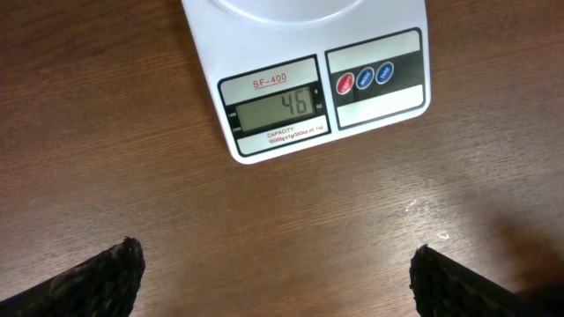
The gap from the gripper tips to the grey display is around 5 in.
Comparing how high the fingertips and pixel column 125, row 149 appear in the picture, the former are lower.
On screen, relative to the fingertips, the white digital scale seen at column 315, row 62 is higher.
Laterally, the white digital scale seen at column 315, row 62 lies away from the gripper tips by 1 in to the right.
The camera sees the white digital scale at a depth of 7 in.
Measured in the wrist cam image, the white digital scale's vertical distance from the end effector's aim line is 2 in up.
